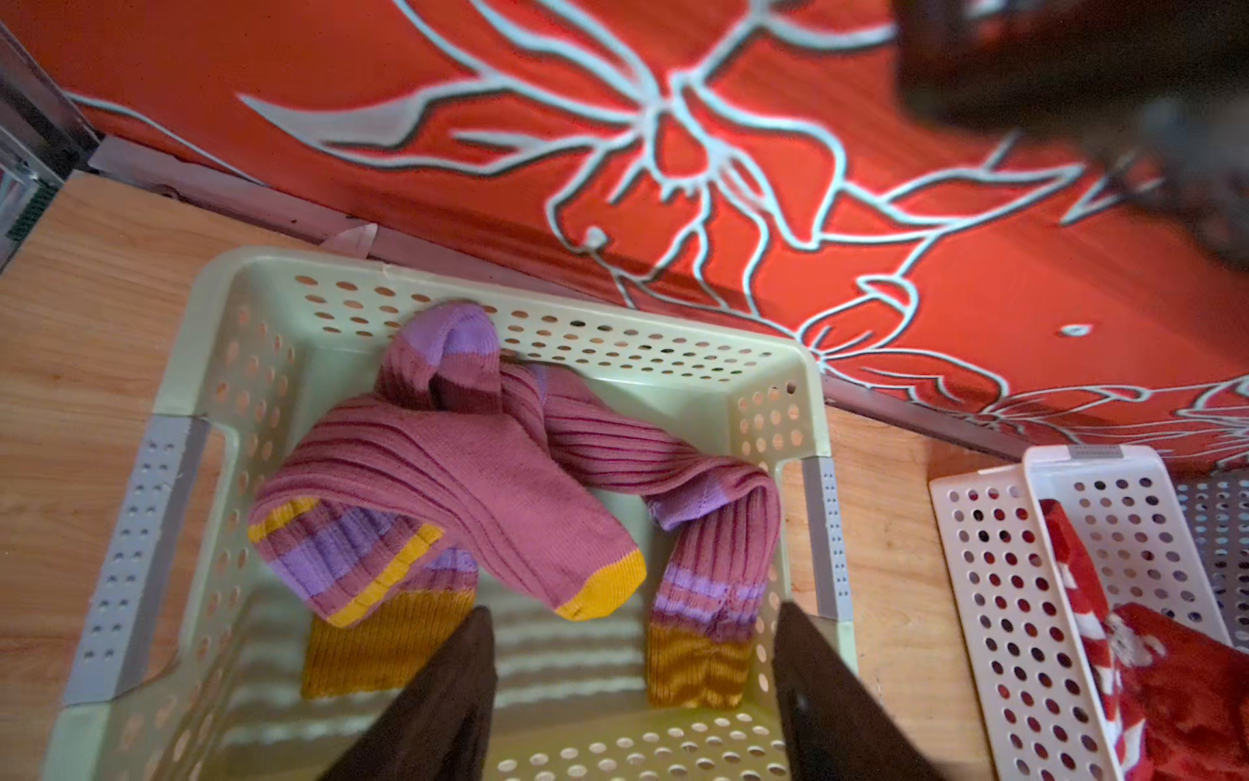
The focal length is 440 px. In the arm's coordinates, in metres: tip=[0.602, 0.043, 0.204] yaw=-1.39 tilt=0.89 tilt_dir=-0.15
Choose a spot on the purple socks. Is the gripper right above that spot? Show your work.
Purple socks: at (472, 472)
Going straight down, the gripper lands at: (527, 585)
Offset right in the picture ~ -0.032 m
Offset up in the picture ~ 0.046 m
Picture right, in the arm's axes = (cos(yaw), sin(yaw)) = (cos(-1.39), sin(-1.39)) = (0.180, -0.984)
Picture up, in the arm's axes = (-sin(yaw), cos(yaw)) = (0.984, 0.180)
Move = offset right * picture right + offset up * picture up = -0.032 * (0.180, -0.984) + 0.046 * (0.984, 0.180) = (0.040, 0.040) m
New position = tip + move = (0.602, 0.043) + (0.040, 0.040) = (0.642, 0.083) m
Length of the move = sqrt(0.040**2 + 0.040**2) = 0.057 m
Lined up (within 0.02 m)? 0.057 >= 0.02, so no
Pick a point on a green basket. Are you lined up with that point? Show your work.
Green basket: at (560, 325)
Going straight down, the gripper lands at: (527, 585)
Offset right in the picture ~ 0.002 m
Offset up in the picture ~ 0.119 m
Picture right, in the arm's axes = (cos(yaw), sin(yaw)) = (cos(-1.39), sin(-1.39)) = (0.180, -0.984)
Picture up, in the arm's axes = (-sin(yaw), cos(yaw)) = (0.984, 0.180)
Move = offset right * picture right + offset up * picture up = 0.002 * (0.180, -0.984) + 0.119 * (0.984, 0.180) = (0.117, 0.019) m
New position = tip + move = (0.602, 0.043) + (0.117, 0.019) = (0.719, 0.062) m
Length of the move = sqrt(0.117**2 + 0.019**2) = 0.119 m
Lined up (within 0.02 m)? 0.119 >= 0.02, so no
